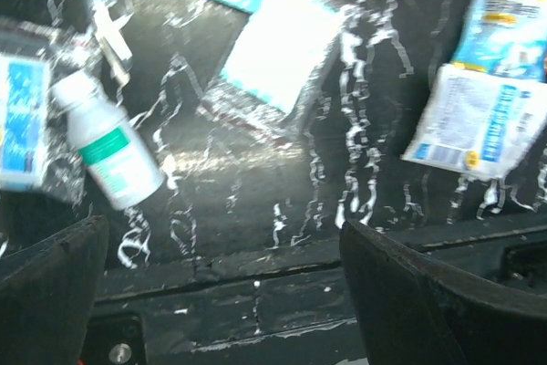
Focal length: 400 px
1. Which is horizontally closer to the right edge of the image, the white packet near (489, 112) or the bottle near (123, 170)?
the white packet
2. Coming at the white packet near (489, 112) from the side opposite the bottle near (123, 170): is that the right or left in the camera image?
right
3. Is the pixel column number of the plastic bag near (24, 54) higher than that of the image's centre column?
no
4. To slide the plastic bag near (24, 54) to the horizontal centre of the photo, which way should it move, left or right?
right
